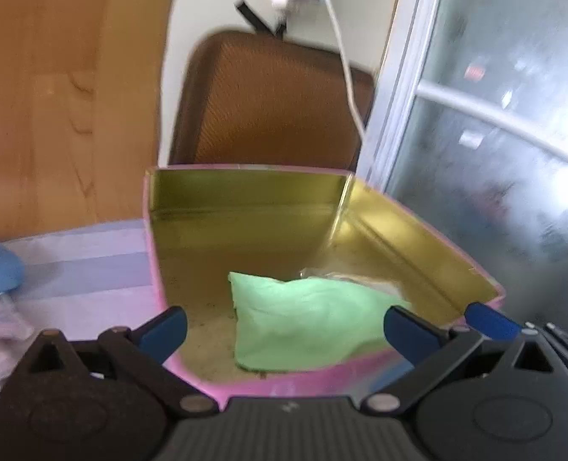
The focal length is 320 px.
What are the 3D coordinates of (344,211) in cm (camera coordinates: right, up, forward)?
(9.5, 3.0, 48.7)

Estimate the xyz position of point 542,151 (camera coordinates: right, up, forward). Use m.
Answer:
(0.379, 0.120, 0.338)

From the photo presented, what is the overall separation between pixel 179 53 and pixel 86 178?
204 mm

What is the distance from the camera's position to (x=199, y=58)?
0.35m

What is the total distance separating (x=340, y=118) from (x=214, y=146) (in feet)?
0.76

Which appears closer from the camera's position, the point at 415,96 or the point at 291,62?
the point at 291,62

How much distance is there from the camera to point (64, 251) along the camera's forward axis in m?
0.28

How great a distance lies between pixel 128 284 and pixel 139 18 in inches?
12.28

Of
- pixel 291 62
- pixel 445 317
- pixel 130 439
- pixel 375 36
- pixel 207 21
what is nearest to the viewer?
pixel 130 439

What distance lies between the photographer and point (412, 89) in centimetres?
50.2

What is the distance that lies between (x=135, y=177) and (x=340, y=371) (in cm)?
37.2

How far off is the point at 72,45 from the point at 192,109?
0.19 meters

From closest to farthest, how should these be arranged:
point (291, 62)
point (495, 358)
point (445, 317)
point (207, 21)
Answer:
point (495, 358), point (445, 317), point (207, 21), point (291, 62)

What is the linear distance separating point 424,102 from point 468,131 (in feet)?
0.34

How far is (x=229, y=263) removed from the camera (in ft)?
1.10

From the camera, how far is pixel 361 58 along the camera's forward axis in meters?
0.51

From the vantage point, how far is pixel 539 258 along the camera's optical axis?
1.188 ft

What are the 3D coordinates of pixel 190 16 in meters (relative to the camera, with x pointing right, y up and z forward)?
(-0.122, 0.277, 0.326)

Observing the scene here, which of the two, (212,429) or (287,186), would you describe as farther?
(287,186)

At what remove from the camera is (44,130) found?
0.29 meters

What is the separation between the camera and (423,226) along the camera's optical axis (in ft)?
1.16

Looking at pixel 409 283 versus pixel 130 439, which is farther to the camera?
pixel 409 283

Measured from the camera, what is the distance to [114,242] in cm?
32.2
